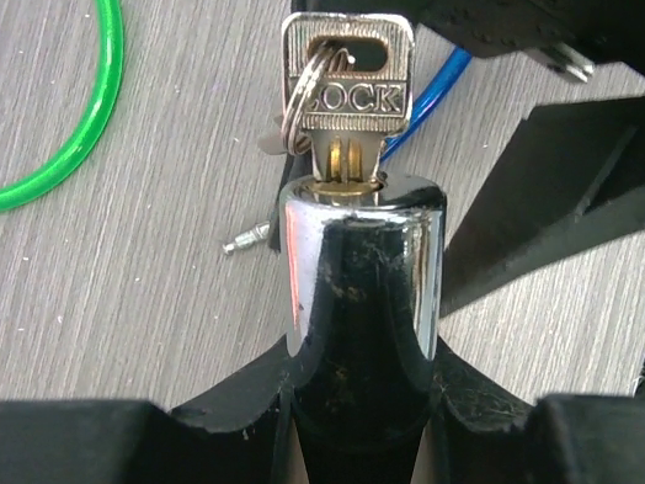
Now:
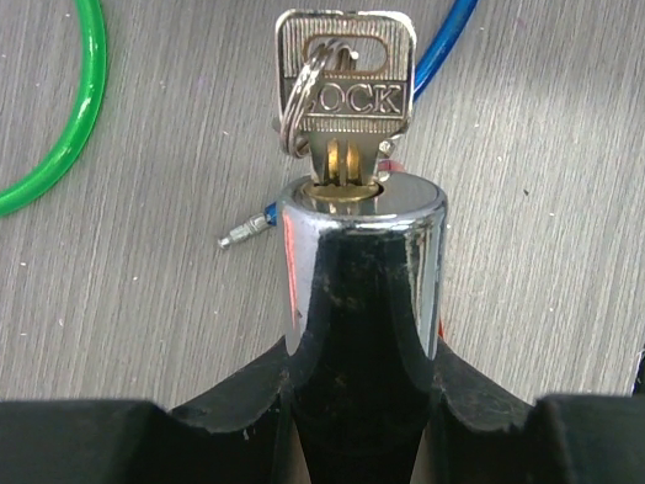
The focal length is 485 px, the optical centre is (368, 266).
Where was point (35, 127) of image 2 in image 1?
[47, 123]
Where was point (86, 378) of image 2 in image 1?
[81, 377]
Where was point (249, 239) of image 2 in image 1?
[253, 246]
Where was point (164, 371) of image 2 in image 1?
[160, 373]
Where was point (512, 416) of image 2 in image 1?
on the gripper
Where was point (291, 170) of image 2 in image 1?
hidden
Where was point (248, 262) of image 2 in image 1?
[251, 269]
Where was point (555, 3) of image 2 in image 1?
hidden
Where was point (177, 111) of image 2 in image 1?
[190, 115]
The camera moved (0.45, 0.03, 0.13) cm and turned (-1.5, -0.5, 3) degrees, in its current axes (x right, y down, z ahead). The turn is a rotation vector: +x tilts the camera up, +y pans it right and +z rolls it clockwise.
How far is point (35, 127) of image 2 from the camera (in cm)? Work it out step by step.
Match in image 1: (47, 123)
Lens distortion: small
Without the rotation = (47, 123) rotated by (1.5, 0.5, -3) degrees = (43, 127)
Shift in x = 43 - 35 = 8 px, too small to triangulate
Estimated depth ≈ 29.0 cm
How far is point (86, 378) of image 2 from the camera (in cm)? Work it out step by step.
Match in image 1: (81, 377)
Lens distortion: small
Without the rotation = (81, 377) rotated by (1.5, 0.5, -3) degrees = (94, 378)
Shift in x = 94 - 86 = 8 px, too small to triangulate
Estimated depth ≈ 29.3 cm
